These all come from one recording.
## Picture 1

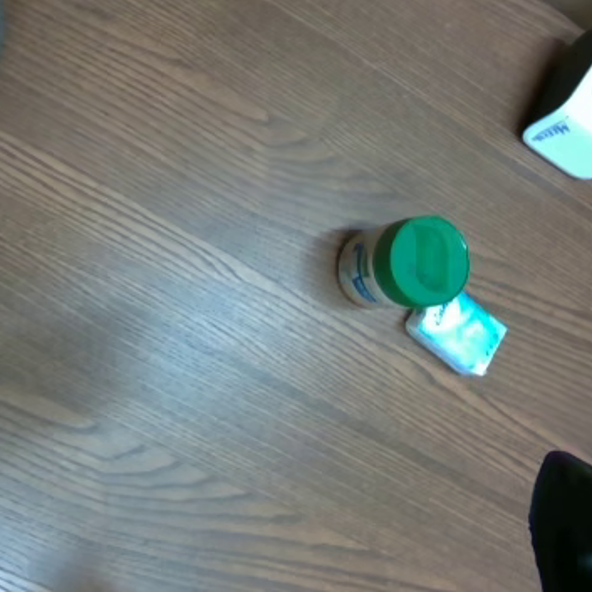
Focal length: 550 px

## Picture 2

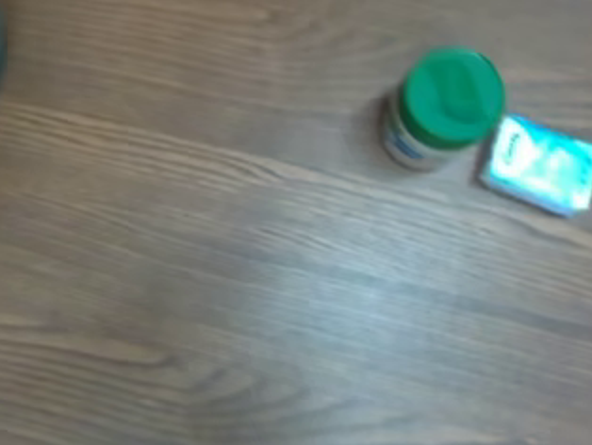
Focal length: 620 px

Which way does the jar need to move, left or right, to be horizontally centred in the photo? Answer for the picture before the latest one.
left
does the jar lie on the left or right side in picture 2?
right
